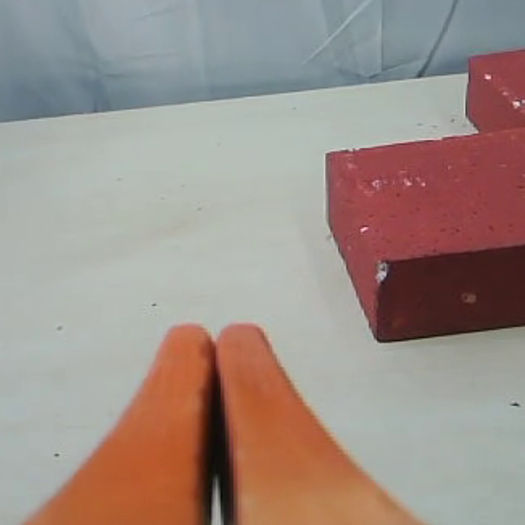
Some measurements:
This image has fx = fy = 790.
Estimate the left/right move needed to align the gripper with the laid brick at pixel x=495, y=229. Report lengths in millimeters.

Roughly 141 mm right for the laid brick at pixel x=495, y=229.

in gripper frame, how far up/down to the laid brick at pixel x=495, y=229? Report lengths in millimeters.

In the gripper frame, the vertical correction needed to align with the laid brick at pixel x=495, y=229 is 89 mm down.

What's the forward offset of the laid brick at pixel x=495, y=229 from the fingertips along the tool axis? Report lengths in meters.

Close to 0.26 m.

